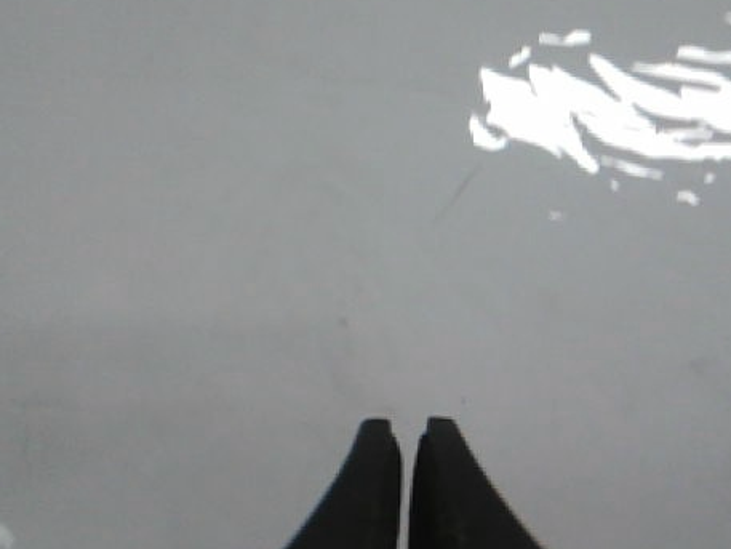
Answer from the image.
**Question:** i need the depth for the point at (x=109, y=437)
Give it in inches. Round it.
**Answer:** 6

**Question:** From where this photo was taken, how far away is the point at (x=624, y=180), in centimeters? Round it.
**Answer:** 17

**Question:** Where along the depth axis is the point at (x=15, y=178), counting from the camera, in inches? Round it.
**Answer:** 7

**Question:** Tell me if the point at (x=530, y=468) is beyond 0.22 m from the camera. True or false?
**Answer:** False

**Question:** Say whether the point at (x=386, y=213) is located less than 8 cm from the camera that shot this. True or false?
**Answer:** False

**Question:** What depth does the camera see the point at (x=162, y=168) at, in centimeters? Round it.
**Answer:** 17

